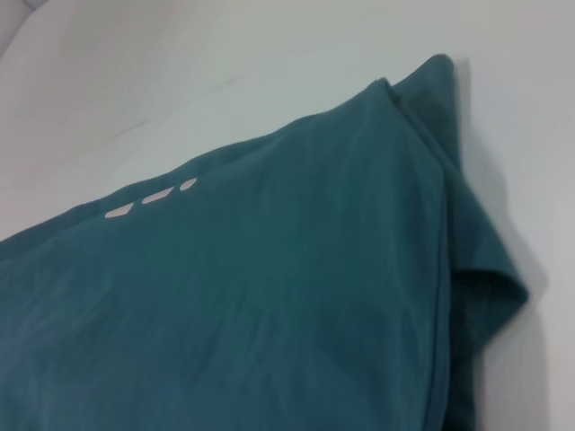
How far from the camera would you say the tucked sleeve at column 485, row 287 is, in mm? 250mm
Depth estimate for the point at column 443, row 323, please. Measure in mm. 239mm
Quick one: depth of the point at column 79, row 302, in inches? 16.2in
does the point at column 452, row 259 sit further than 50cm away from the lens No
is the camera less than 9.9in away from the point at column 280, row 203 No
